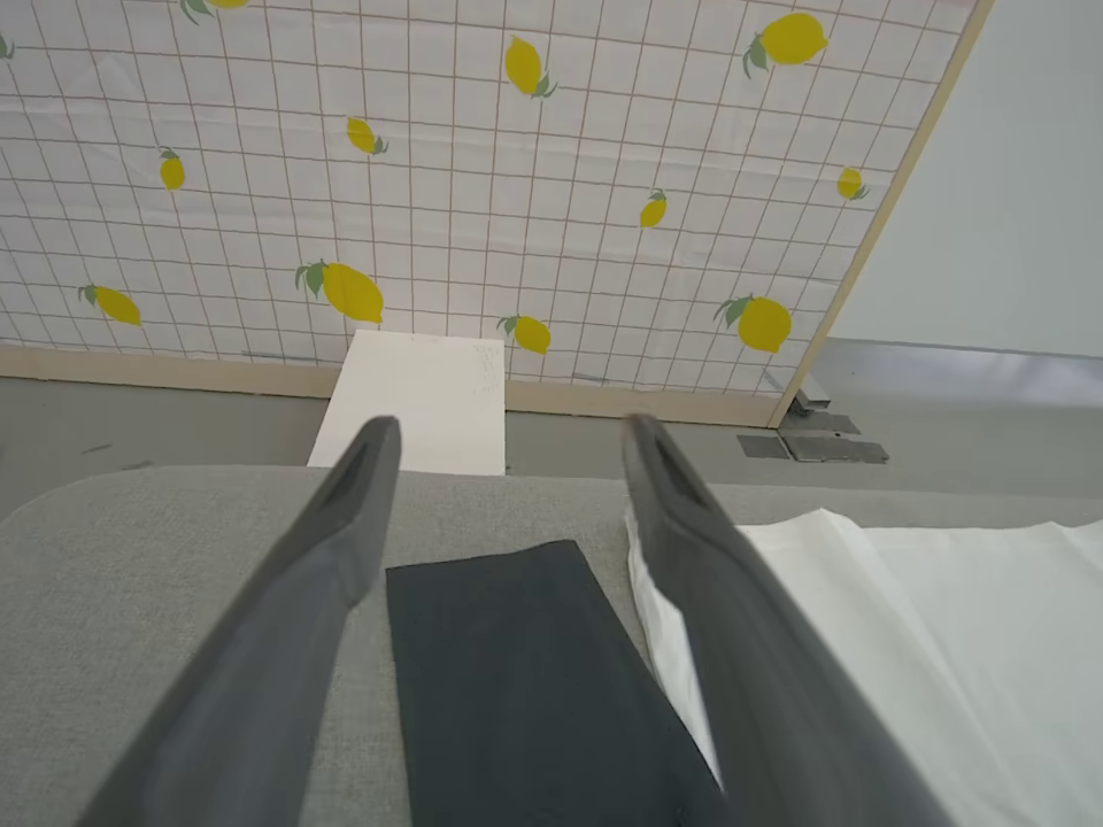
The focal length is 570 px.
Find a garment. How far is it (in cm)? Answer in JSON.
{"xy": [548, 742], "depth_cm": 22.2}
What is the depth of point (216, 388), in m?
0.860
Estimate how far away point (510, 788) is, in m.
0.208
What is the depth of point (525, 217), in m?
0.686
